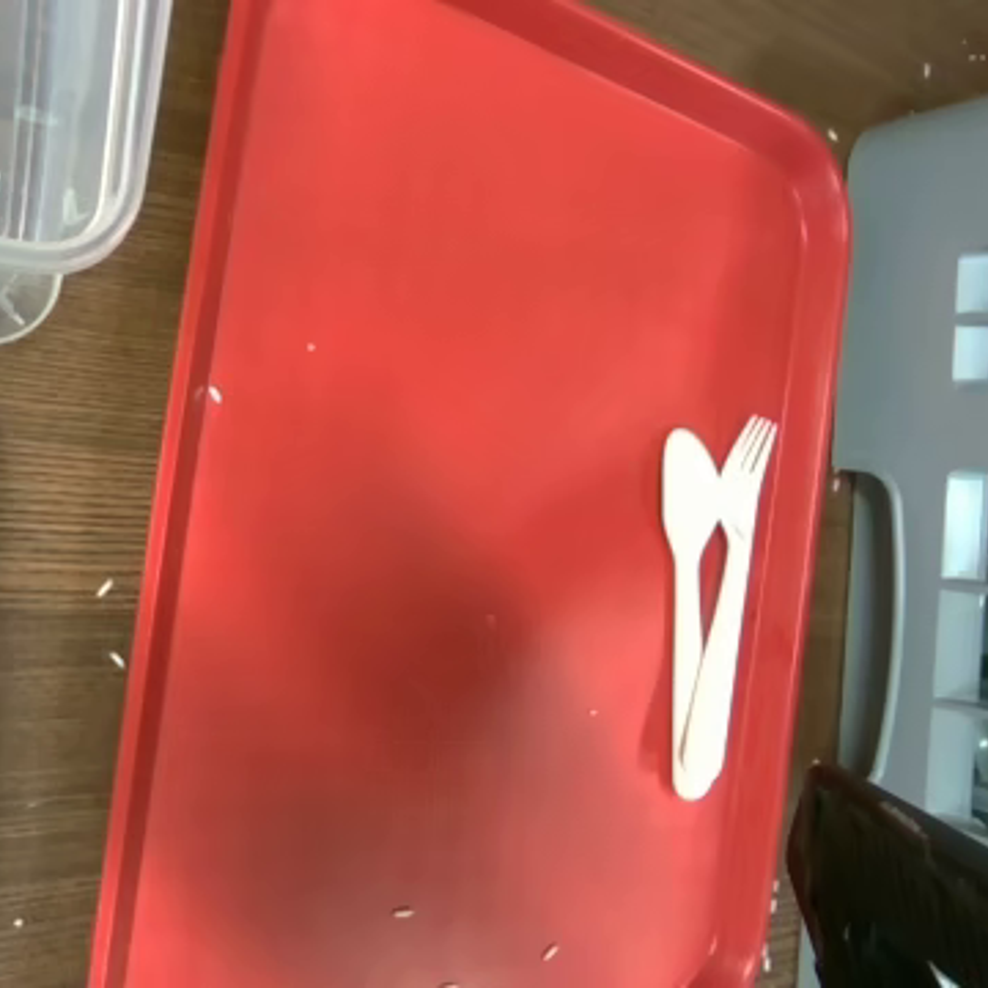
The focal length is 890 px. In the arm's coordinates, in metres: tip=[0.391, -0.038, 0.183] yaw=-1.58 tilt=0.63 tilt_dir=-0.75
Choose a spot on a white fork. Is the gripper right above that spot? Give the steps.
White fork: at (745, 465)
Where the gripper would land: (79, 601)
Error right in the image ≈ 0.278 m
Error up in the image ≈ 0.048 m
Image right, in the arm's axes = (cos(yaw), sin(yaw)) = (cos(-1.58), sin(-1.58)) = (-0.009, -1.000)
Image up, in the arm's axes = (-sin(yaw), cos(yaw)) = (1.000, -0.009)
Move = error right × image right + error up × image up = 0.278 × (-0.009, -1.000) + 0.048 × (1.000, -0.009) = (0.045, -0.278) m
New position = tip + move = (0.391, -0.038) + (0.045, -0.278) = (0.436, -0.316) m
Length of the move = √(0.045² + (-0.278)²) = 0.282 m
Lined up (within 0.02 m)? 0.282 ≥ 0.02, so no
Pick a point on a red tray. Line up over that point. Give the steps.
Red tray: at (520, 273)
Where the gripper would land: (79, 601)
Error right in the image ≈ 0.159 m
Error up in the image ≈ 0.117 m
Image right, in the arm's axes = (cos(yaw), sin(yaw)) = (cos(-1.58), sin(-1.58)) = (-0.009, -1.000)
Image up, in the arm's axes = (-sin(yaw), cos(yaw)) = (1.000, -0.009)
Move = error right × image right + error up × image up = 0.159 × (-0.009, -1.000) + 0.117 × (1.000, -0.009) = (0.116, -0.160) m
New position = tip + move = (0.391, -0.038) + (0.116, -0.160) = (0.507, -0.198) m
Length of the move = √(0.116² + (-0.160)²) = 0.198 m
Already lined up (within 0.02 m)? 0.198 ≥ 0.02, so no
